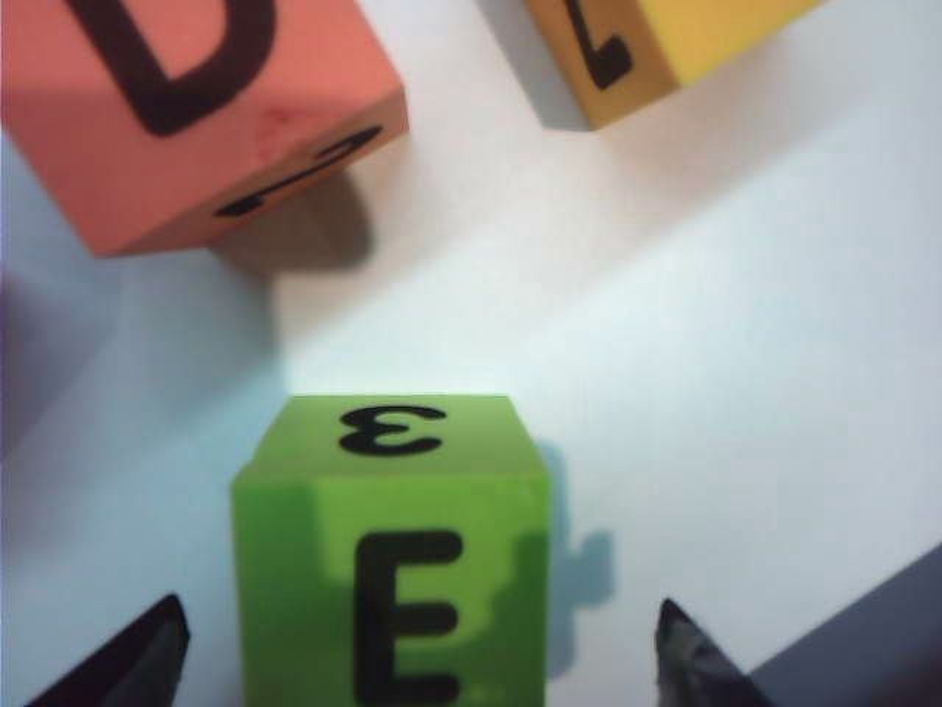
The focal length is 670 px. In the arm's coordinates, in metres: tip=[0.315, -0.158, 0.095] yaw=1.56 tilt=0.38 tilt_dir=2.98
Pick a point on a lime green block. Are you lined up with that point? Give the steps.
Lime green block: pixel (390, 514)
Going straight down, the gripper lands at: (420, 583)
Gap right in the picture ≈ -0.005 m
Gap up in the picture ≈ 0.011 m
Picture right, in the arm's axes = (cos(yaw), sin(yaw)) = (cos(1.56), sin(1.56)) = (0.011, 1.000)
Picture up, in the arm's axes = (-sin(yaw), cos(yaw)) = (-1.000, 0.011)
Move = gap right · picture right + gap up · picture up = -0.005 · (0.011, 1.000) + 0.011 · (-1.000, 0.011) = (-0.011, -0.005) m
Target = tip + move = (0.315, -0.158) + (-0.011, -0.005) = (0.304, -0.163) m
Distance to move = √((-0.011)² + (-0.005)²) = 0.012 m
Lined up (within 0.02 m)? 0.012 < 0.02, so yes
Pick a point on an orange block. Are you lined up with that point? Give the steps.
Orange block: pixel (168, 118)
Going straight down, the gripper lands at: (420, 583)
Gap right in the picture ≈ -0.035 m
Gap up in the picture ≈ 0.069 m
Picture right, in the arm's axes = (cos(yaw), sin(yaw)) = (cos(1.56), sin(1.56)) = (0.011, 1.000)
Picture up, in the arm's axes = (-sin(yaw), cos(yaw)) = (-1.000, 0.011)
Move = gap right · picture right + gap up · picture up = -0.035 · (0.011, 1.000) + 0.069 · (-1.000, 0.011) = (-0.069, -0.034) m
Target = tip + move = (0.315, -0.158) + (-0.069, -0.034) = (0.246, -0.192) m
Distance to move = √((-0.069)² + (-0.034)²) = 0.077 m
Lined up (within 0.02 m)? 0.077 ≥ 0.02, so no
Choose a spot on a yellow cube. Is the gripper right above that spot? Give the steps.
Yellow cube: pixel (626, 52)
Going straight down, the gripper lands at: (420, 583)
Gap right in the picture ≈ 0.031 m
Gap up in the picture ≈ 0.084 m
Picture right, in the arm's axes = (cos(yaw), sin(yaw)) = (cos(1.56), sin(1.56)) = (0.011, 1.000)
Picture up, in the arm's axes = (-sin(yaw), cos(yaw)) = (-1.000, 0.011)
Move = gap right · picture right + gap up · picture up = 0.031 · (0.011, 1.000) + 0.084 · (-1.000, 0.011) = (-0.084, 0.032) m
Target = tip + move = (0.315, -0.158) + (-0.084, 0.032) = (0.231, -0.126) m
Distance to move = √((-0.084)² + 0.032²) = 0.090 m
Lined up (within 0.02 m)? 0.090 ≥ 0.02, so no
